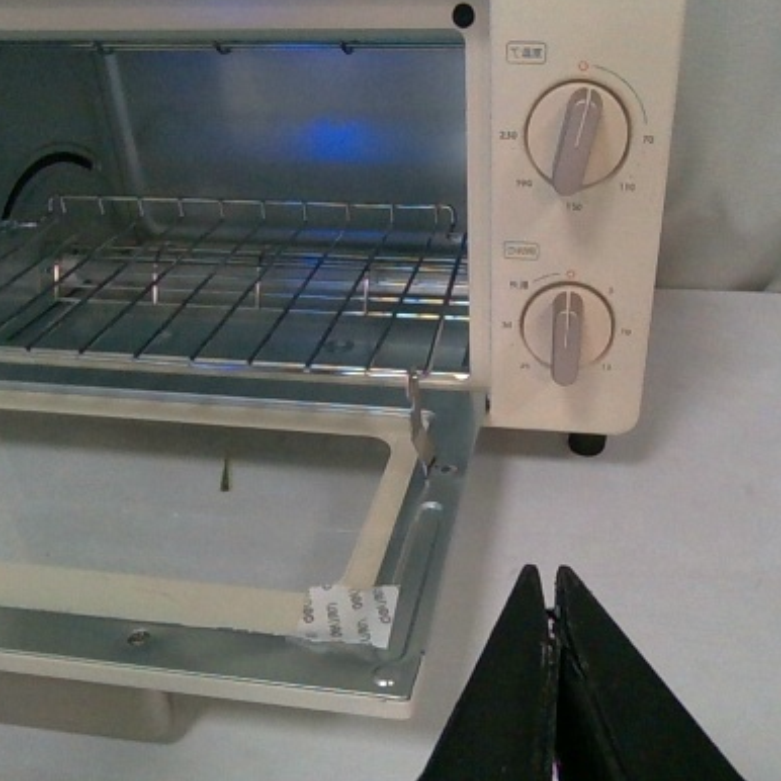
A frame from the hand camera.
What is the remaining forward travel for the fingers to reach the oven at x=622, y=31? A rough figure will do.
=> About 21 centimeters along the axis.
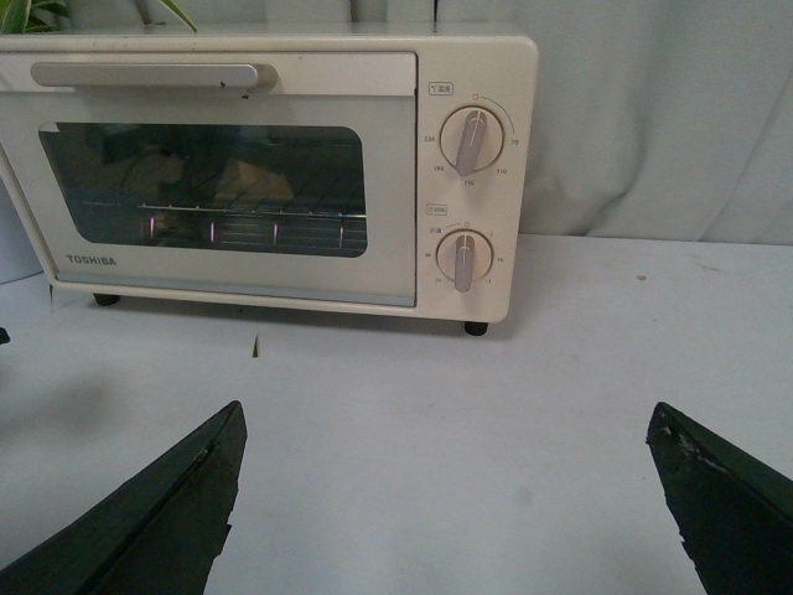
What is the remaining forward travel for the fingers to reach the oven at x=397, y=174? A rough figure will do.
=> About 22 centimeters along the axis.
